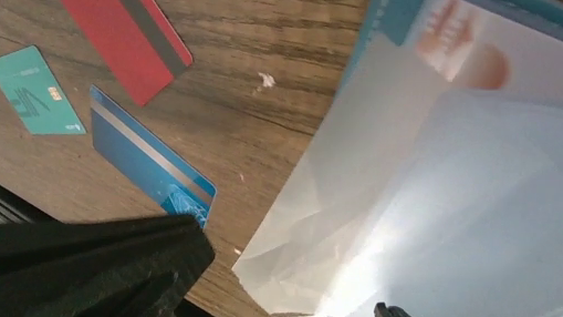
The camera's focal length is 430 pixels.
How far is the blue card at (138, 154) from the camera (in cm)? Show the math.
Real size ~ 8.5 cm
Opposite edges: (92, 116), (208, 213)
Size in pixels = sqrt((208 - 92)**2 + (213 - 116)**2) = 151 px
Distance from the camera = focal length * real size / size in pixels = 430 * 8.5 / 151 = 24.2 cm
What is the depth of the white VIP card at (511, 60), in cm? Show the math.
Real size ~ 1.5 cm
Opposite edges: (500, 90), (530, 15)
Size in pixels = sqrt((530 - 500)**2 + (90 - 15)**2) = 81 px
Distance from the camera = focal length * real size / size in pixels = 430 * 1.5 / 81 = 8.0 cm
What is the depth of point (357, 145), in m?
0.119
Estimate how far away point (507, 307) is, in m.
0.117
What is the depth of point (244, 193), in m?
0.192
